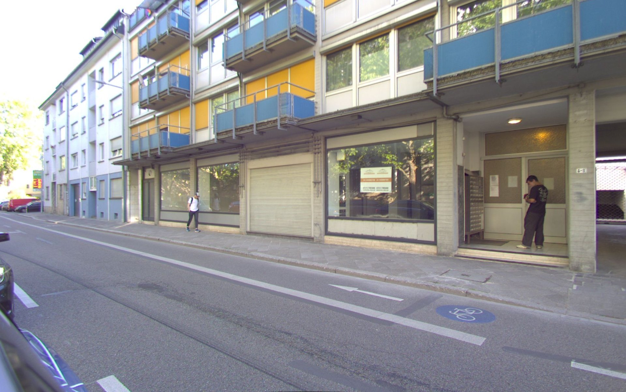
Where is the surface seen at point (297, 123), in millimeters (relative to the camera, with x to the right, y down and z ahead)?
(-322, -2065, 9771)

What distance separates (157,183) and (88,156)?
44.3 ft

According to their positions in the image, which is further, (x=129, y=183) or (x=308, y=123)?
(x=129, y=183)

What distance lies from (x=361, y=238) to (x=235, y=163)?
6626 mm

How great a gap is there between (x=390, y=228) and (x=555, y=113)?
4.68 metres

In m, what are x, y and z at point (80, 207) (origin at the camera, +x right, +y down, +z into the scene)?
(-19.98, 1.09, 28.60)

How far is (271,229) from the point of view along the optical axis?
12184 mm

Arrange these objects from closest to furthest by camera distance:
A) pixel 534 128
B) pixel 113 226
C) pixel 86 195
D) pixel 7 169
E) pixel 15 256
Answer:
1. pixel 534 128
2. pixel 15 256
3. pixel 113 226
4. pixel 86 195
5. pixel 7 169

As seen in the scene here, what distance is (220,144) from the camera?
12895 millimetres

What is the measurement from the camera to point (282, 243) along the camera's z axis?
35.5 feet

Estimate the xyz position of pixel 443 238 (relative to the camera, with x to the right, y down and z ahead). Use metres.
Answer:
(3.27, 1.03, 7.88)

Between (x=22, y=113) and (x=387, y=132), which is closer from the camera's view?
(x=387, y=132)

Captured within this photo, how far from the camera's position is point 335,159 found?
10.8 m

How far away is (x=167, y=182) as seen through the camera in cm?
1873

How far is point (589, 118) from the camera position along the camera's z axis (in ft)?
20.1

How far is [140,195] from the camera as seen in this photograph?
19.8 m

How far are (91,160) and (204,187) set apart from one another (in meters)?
17.5

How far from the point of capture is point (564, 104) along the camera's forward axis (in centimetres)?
688

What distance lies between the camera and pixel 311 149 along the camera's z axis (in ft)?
35.1

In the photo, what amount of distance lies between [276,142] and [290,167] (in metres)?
1.11

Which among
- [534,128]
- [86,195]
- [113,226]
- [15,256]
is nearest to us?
[534,128]

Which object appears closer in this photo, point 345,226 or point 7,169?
point 345,226

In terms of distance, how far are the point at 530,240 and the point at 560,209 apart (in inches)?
64.3
